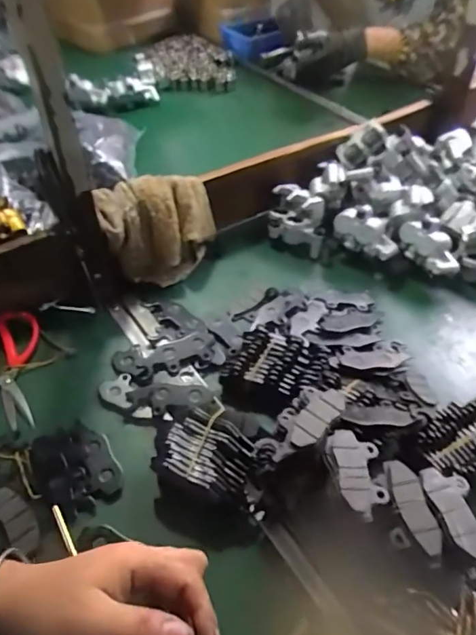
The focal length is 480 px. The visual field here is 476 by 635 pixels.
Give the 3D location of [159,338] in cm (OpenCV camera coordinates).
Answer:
(-9.7, 2.6, 59.5)

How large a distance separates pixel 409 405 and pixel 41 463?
37.9 centimetres

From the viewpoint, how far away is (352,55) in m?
1.16

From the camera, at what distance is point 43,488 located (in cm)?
46.1

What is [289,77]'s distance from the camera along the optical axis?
1239 millimetres

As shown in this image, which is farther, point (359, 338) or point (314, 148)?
point (314, 148)

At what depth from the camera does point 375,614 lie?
388 millimetres

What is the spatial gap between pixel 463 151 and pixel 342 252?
0.990ft

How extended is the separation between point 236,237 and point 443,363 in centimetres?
34.6

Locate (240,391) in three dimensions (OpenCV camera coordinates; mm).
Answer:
(3, 83, 535)

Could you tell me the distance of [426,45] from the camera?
1123 mm

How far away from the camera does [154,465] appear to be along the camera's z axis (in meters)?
0.45

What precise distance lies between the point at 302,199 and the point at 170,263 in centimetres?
21.8

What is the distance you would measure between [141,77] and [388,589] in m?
1.16

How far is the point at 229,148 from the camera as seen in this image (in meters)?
1.15

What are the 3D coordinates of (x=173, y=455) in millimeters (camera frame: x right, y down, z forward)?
(-61, 129, 449)

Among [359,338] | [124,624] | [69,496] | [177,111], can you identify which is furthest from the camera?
[177,111]

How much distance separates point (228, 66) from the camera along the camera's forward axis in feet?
4.20

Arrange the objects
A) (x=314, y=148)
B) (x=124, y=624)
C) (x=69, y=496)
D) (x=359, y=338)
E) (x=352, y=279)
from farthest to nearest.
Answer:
(x=314, y=148), (x=352, y=279), (x=359, y=338), (x=69, y=496), (x=124, y=624)

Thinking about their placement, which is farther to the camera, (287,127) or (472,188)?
(287,127)

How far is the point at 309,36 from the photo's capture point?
1155mm

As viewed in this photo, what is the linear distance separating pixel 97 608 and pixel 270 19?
61.07 inches

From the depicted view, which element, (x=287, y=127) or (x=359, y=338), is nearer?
(x=359, y=338)
